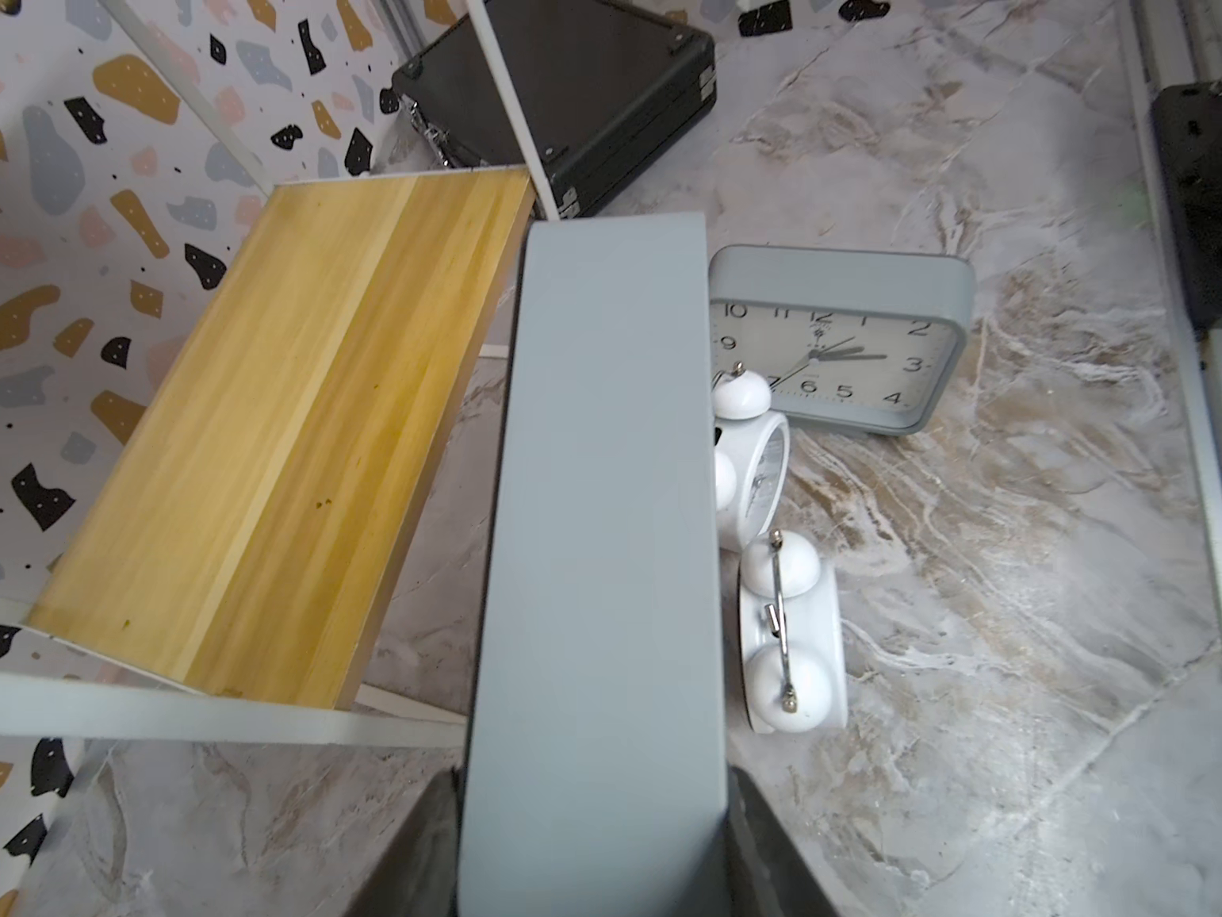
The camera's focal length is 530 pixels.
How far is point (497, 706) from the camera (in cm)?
8.3
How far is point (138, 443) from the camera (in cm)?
29.1
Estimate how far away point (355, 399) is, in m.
0.264
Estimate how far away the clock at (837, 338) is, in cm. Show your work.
True span ≈ 10.7 cm
Edges: (833, 425), (843, 251)
Span in pixels = √((843 − 833)² + (425 − 251)²) = 174 px
Distance from the camera = focal length × true span / span in pixels = 530 × 10.7 / 174 = 32.6 cm
